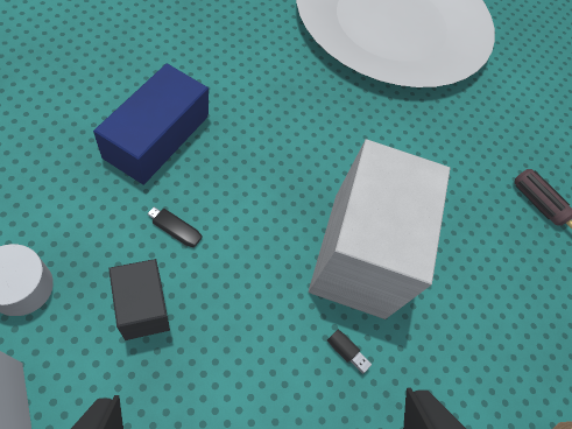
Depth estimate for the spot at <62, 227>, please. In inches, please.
13.0
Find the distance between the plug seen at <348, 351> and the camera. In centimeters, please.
31.2
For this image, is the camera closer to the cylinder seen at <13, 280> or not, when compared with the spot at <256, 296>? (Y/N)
Y
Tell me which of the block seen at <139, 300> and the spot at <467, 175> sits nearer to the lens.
block seen at <139, 300>
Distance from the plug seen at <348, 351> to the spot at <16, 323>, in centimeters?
22.5
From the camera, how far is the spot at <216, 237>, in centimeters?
34.9
